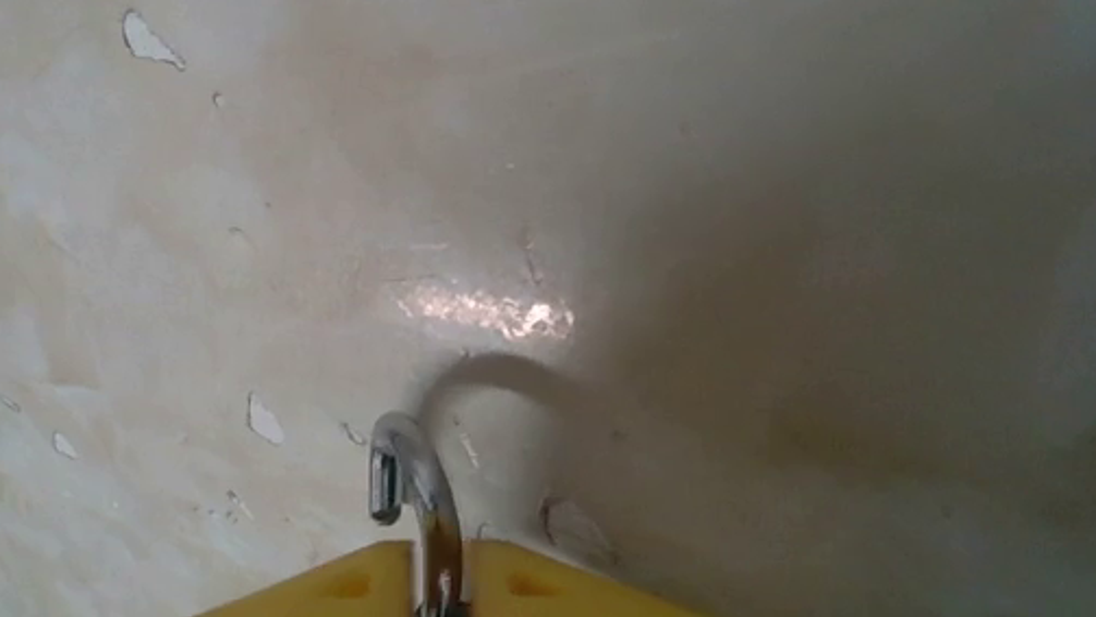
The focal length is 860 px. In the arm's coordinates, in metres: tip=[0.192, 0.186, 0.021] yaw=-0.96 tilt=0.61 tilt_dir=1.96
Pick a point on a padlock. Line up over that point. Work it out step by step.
Padlock: pixel (434, 546)
Going straight down, the gripper lands at: (457, 568)
Offset right in the image ≈ -0.003 m
Offset up in the image ≈ 0.003 m
Image right, in the arm's axes = (cos(yaw), sin(yaw)) = (cos(-0.96), sin(-0.96)) = (0.574, -0.819)
Image up, in the arm's axes = (-sin(yaw), cos(yaw)) = (0.819, 0.574)
Move = offset right × image right + offset up × image up = -0.003 × (0.574, -0.819) + 0.003 × (0.819, 0.574) = (0.001, 0.004) m
Goal = tip + move = (0.192, 0.186) + (0.001, 0.004) = (0.193, 0.190) m
Length of the move = √(0.001² + 0.004²) = 0.004 m
Lined up before moving (within 0.02 m)? 0.004 < 0.02, so yes
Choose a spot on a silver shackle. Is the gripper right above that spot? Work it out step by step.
Silver shackle: pixel (402, 461)
Going straight down, the gripper lands at: (457, 568)
Offset right in the image ≈ -0.011 m
Offset up in the image ≈ 0.008 m
Image right, in the arm's axes = (cos(yaw), sin(yaw)) = (cos(-0.96), sin(-0.96)) = (0.574, -0.819)
Image up, in the arm's axes = (-sin(yaw), cos(yaw)) = (0.819, 0.574)
Move = offset right × image right + offset up × image up = -0.011 × (0.574, -0.819) + 0.008 × (0.819, 0.574) = (0.000, 0.014) m
Goal = tip + move = (0.192, 0.186) + (0.000, 0.014) = (0.192, 0.200) m
Length of the move = √(0.000² + 0.014²) = 0.014 m
Lined up (within 0.02 m)? 0.014 < 0.02, so yes
